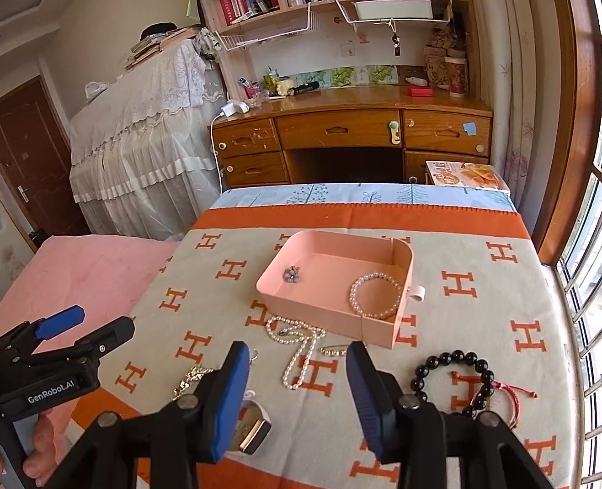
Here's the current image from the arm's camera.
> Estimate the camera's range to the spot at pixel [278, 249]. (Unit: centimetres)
46.1 cm
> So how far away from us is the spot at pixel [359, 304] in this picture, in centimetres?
34.1 cm
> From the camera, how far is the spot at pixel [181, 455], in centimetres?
4.7 cm
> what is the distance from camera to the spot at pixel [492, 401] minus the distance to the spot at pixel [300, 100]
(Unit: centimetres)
-93.5 cm
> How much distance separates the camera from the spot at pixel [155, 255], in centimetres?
78.9 cm
